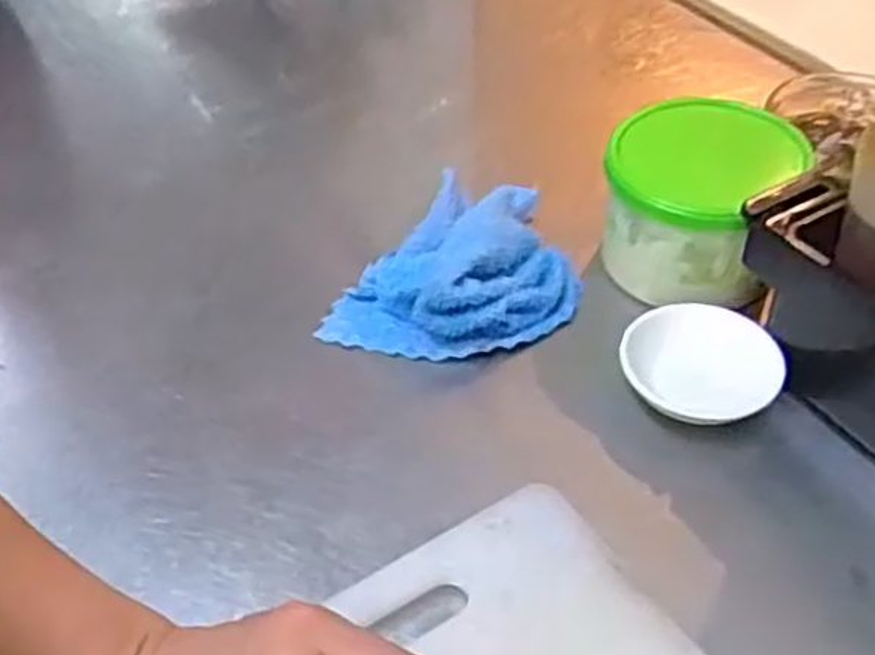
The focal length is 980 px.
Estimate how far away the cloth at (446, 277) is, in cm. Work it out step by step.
Edges: (331, 306), (577, 306)
Real size ≈ 13.6 cm
Size in the image = 577 − 331 = 246 px
Distance = focal length × real size / size in the image = 980 × 13.6 / 246 = 54.2 cm
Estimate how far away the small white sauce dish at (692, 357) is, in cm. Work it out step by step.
Edges: (619, 364), (785, 364)
Real size ≈ 8.2 cm
Size in the image = 785 − 619 = 166 px
Distance = focal length × real size / size in the image = 980 × 8.2 / 166 = 48.4 cm
